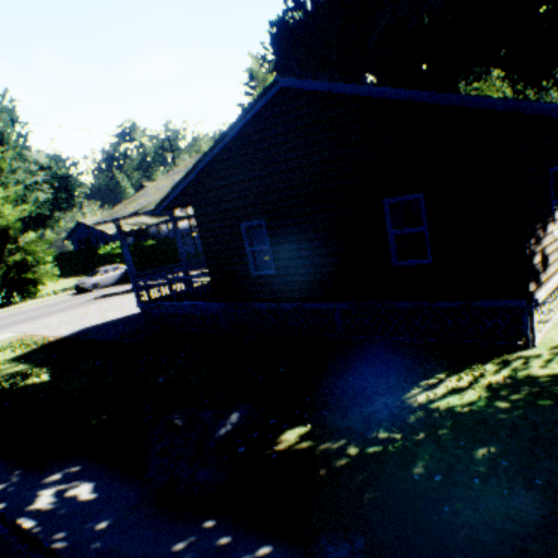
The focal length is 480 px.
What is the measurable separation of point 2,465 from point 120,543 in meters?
5.94

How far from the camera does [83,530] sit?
336 inches

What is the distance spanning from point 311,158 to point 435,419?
7354 mm

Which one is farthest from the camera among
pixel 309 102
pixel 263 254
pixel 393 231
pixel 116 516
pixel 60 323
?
pixel 60 323

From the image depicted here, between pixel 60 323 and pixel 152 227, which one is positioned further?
pixel 152 227

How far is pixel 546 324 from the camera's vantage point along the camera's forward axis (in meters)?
10.5

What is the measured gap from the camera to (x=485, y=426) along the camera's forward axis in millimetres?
6965

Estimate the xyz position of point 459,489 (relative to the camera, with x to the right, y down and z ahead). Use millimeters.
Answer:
(2302, 2682, 5688)

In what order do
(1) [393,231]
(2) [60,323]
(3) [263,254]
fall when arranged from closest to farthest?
(1) [393,231] → (3) [263,254] → (2) [60,323]

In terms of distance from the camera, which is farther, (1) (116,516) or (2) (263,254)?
(2) (263,254)

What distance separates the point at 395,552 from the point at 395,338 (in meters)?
7.37

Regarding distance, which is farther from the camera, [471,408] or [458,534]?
[471,408]

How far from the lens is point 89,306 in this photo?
101 ft

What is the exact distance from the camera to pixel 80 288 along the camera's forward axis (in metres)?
39.4

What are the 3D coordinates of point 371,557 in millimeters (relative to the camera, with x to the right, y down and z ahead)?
(1110, 3336, 5402)

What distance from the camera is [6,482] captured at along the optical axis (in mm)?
11192

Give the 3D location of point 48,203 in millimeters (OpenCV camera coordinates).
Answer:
(-25236, -8117, 57405)

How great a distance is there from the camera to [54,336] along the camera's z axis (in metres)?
23.0

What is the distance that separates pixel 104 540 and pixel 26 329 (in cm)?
2121

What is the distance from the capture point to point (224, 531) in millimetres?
7542

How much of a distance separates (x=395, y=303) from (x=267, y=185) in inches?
193

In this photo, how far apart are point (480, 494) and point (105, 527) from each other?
649 centimetres

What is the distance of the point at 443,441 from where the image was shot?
6863mm
